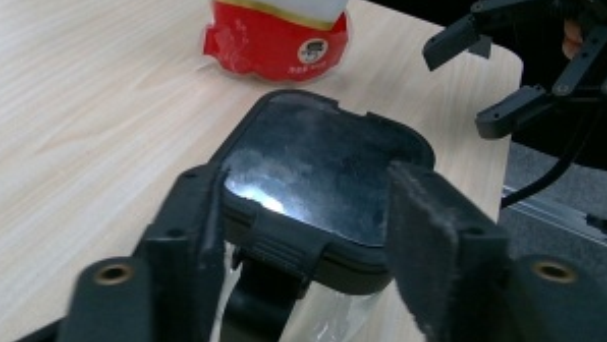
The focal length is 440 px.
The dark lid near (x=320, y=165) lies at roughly 15.0 centimeters from the camera.
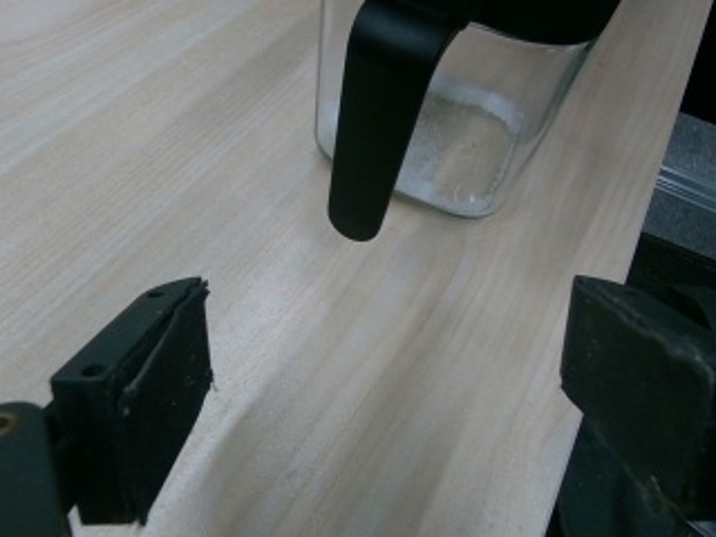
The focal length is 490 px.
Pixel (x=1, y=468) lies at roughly 5.1 centimeters from the camera.
